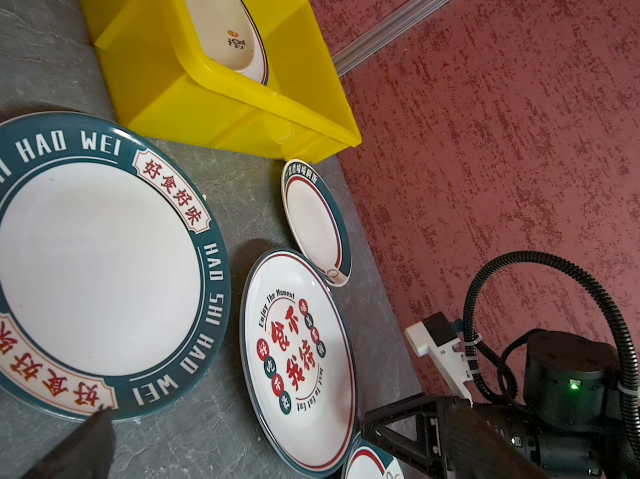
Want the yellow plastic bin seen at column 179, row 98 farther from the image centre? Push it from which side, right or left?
right
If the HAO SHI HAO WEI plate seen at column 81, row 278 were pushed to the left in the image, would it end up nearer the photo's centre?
no
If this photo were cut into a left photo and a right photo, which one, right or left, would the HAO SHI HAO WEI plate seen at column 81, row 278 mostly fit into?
left
